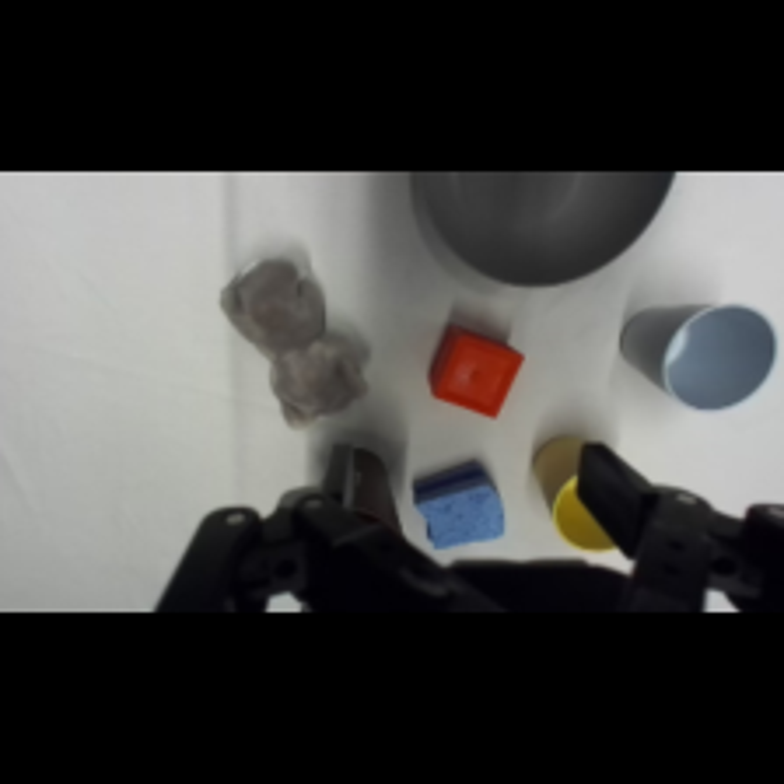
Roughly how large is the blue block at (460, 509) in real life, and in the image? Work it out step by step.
Physical size: about 6.6 cm
Endpoints: (429, 520), (498, 496)
Apparent size = sqrt((498 - 429)^2 + (520 - 496)^2) = 73 px
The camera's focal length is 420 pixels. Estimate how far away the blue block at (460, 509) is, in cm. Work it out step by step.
Distance = focal length * physical size / apparent size = 420 * 6.6 / 73 = 38.0 cm
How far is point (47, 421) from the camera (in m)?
0.401
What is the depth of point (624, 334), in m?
0.373
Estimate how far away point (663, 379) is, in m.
0.316
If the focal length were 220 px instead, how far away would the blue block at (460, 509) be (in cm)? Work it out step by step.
Distance = focal length * physical size / apparent size = 220 * 6.6 / 73 = 19.9 cm
